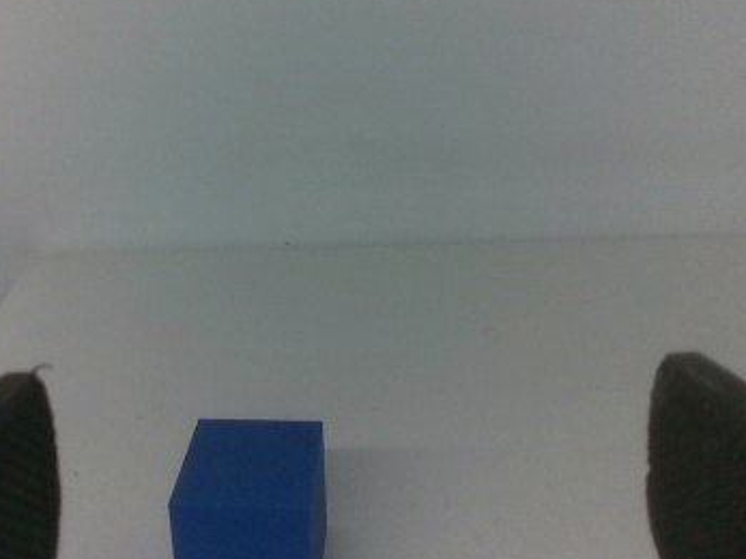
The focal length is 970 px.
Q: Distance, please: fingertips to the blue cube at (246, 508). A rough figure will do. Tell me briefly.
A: About 23 centimeters straight-line.
